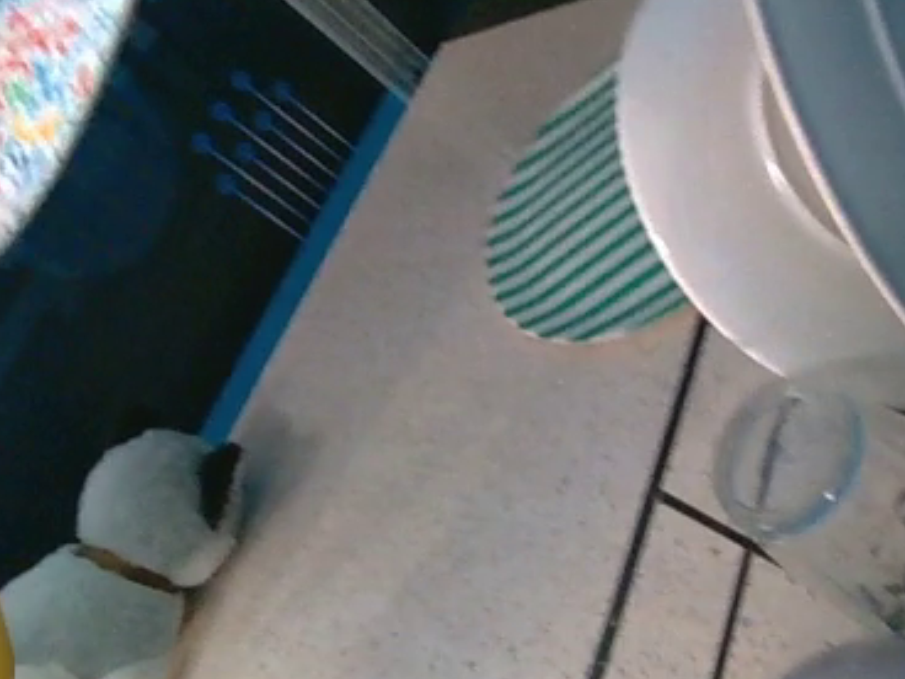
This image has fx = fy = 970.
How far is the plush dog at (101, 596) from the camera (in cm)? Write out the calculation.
Physical span ~ 11.2 cm
Edges: (30, 568), (183, 629)
Span in pixels = sqrt((183 - 30)**2 + (629 - 568)**2) = 165 px
Distance = focal length * physical span / span in pixels = 970 * 11.2 / 165 = 65.8 cm
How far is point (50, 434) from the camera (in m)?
0.804
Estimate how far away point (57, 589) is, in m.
0.638
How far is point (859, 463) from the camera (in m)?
0.293
